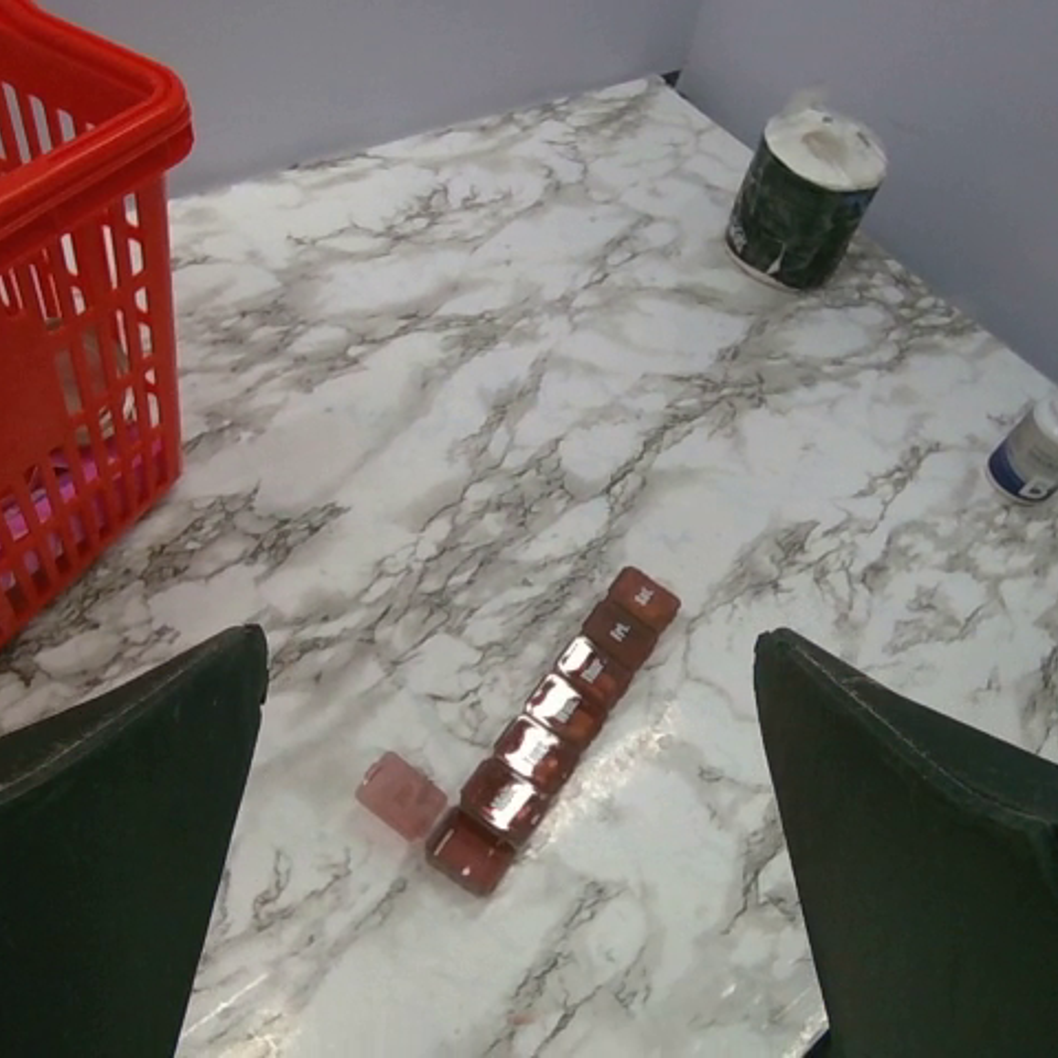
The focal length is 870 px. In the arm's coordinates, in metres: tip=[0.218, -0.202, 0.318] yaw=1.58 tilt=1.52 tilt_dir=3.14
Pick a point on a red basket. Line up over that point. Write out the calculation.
Red basket: pixel (7, 369)
Where the gripper would land: (430, 981)
Gap right in the image ≈ -0.186 m
Gap up in the image ≈ 0.182 m
Image right, in the arm's axes = (cos(yaw), sin(yaw)) = (cos(1.58), sin(1.58)) = (-0.009, 1.000)
Image up, in the arm's axes = (-sin(yaw), cos(yaw)) = (-1.000, -0.009)
Move = gap right × image right + gap up × image up = -0.186 × (-0.009, 1.000) + 0.182 × (-1.000, -0.009) = (-0.180, -0.188) m
New position = tip + move = (0.218, -0.202) + (-0.180, -0.188) = (0.038, -0.390) m
Length of the move = √((-0.180)² + (-0.188)²) = 0.260 m
Lined up to begin with (within 0.02 m)? 0.260 ≥ 0.02, so no
